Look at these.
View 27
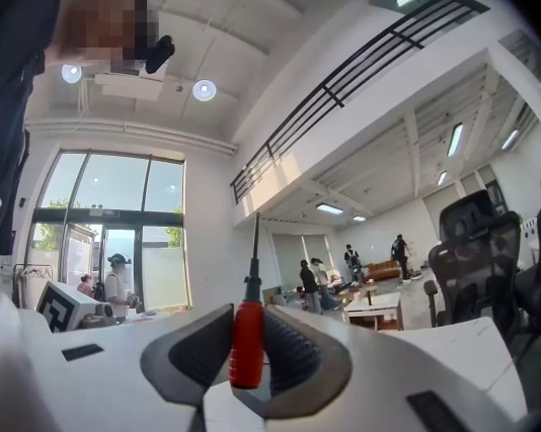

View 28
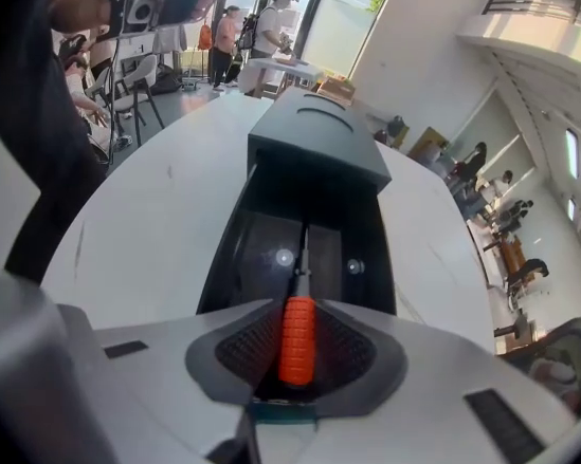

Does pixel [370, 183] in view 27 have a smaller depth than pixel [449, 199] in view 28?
no

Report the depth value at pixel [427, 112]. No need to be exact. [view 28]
6 ft

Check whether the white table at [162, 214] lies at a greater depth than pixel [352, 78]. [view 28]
no

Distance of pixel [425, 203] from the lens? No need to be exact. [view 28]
1 ft

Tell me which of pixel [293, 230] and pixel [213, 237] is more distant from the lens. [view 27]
pixel [293, 230]

